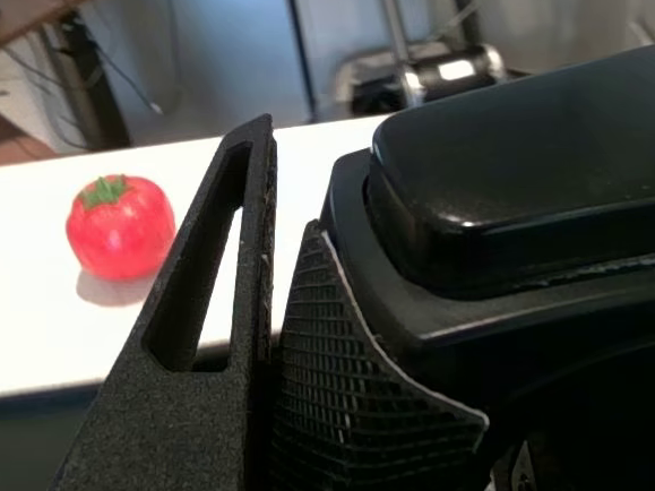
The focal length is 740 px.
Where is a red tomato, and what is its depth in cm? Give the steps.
Location: (120, 225)
Endpoints: (121, 173), (121, 283)
Apparent size = 283 - 173 = 110 px
Real size ~ 7.8 cm
Distance from the camera = focal length * real size / apparent size = 740 * 7.8 / 110 = 52.5 cm
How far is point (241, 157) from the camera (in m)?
0.131
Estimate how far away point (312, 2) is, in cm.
184.7
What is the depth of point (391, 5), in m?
1.398
